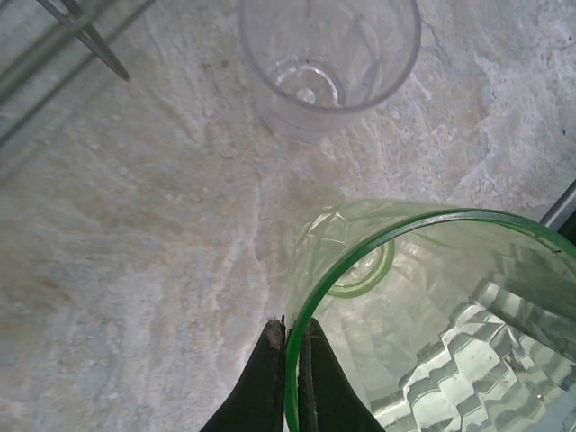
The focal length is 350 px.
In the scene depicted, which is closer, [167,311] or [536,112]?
[167,311]

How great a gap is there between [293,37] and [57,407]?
0.945ft

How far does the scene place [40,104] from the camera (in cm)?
22.9

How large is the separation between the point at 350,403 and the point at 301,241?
0.581ft

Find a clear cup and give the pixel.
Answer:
(328, 54)

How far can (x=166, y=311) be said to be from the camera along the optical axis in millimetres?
228

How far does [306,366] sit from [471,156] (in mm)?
237

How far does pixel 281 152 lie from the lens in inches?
9.52

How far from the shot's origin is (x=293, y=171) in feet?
0.793

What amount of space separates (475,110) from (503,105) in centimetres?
2.3

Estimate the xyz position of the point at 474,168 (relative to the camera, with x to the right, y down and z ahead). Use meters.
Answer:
(0.136, -0.036, 0.254)

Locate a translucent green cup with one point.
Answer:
(405, 306)

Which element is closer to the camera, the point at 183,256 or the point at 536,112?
the point at 183,256

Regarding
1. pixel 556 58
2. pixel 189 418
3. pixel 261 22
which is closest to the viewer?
pixel 189 418

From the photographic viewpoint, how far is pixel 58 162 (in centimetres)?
22.8

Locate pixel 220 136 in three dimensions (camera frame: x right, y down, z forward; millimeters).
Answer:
(-45, -55, 238)

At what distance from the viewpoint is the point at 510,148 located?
25.8 centimetres

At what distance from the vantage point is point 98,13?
0.772 feet

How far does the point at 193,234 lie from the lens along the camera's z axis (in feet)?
0.764
